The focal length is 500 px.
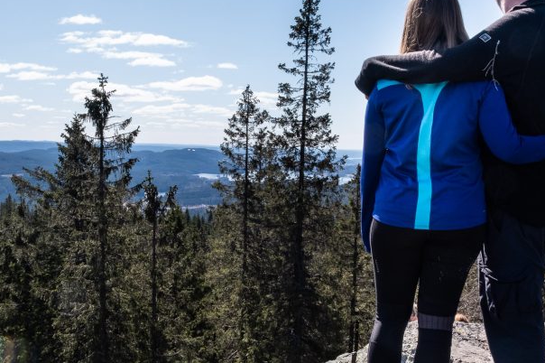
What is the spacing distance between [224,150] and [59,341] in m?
9.23

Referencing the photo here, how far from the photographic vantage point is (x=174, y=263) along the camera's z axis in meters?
19.7

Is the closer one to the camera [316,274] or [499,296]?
[499,296]

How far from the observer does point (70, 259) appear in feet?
51.7

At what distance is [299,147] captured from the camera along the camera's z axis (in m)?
16.3

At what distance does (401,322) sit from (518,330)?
61cm

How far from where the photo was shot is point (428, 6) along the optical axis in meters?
2.65

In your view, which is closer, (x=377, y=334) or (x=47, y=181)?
(x=377, y=334)

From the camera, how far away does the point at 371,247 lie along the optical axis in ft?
9.18

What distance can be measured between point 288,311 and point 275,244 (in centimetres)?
220

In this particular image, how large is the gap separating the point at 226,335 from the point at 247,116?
7.85m

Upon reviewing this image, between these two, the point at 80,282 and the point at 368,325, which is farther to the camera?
the point at 368,325

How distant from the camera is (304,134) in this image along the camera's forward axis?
1619cm

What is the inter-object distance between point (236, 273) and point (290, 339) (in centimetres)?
333

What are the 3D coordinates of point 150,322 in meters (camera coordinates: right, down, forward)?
(-4.27, 4.93, 17.02)

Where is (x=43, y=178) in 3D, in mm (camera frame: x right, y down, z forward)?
(-9593, -124, 20588)

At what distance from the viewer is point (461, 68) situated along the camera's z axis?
2466mm

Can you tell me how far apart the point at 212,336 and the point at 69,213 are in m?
10.8

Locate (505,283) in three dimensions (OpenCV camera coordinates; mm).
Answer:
(1221, 541, 2668)

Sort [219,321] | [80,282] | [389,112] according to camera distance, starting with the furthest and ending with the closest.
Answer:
[219,321] > [80,282] > [389,112]

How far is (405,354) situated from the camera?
4546 mm

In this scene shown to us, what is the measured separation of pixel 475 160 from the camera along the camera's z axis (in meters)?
2.55

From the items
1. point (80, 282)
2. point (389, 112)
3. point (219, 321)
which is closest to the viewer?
point (389, 112)
